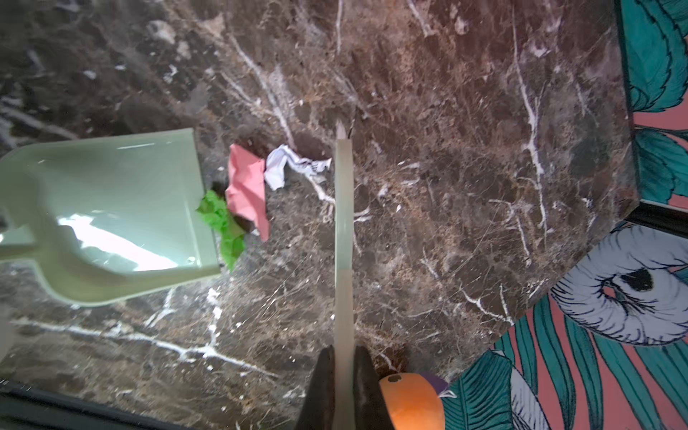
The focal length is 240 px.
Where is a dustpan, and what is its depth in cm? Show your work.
Pixel: (99, 200)
Endpoints: (97, 138), (113, 301)
Size in the image = √((113 − 97)² + (301 − 138)²) = 164 px
True size ≈ 13.3 cm
Depth = focal length × true size / size in the image = 240 × 13.3 / 164 = 19.5 cm
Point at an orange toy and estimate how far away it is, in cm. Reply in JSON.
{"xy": [414, 404], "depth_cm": 32.2}
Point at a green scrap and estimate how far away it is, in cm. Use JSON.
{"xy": [216, 215], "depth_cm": 22.0}
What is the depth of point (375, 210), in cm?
28.1
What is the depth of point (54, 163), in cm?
18.6
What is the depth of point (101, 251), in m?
0.216
